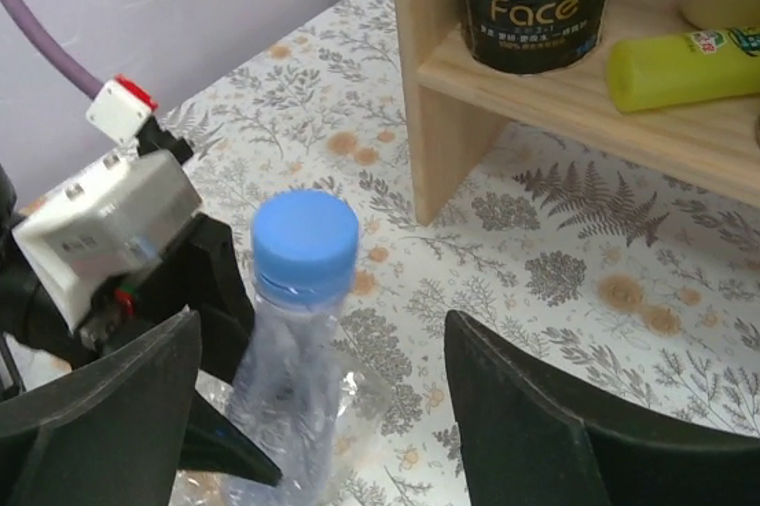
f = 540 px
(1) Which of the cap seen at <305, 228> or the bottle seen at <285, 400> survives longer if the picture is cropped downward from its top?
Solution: the bottle
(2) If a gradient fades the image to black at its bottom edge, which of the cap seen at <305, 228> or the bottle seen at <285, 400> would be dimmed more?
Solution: the bottle
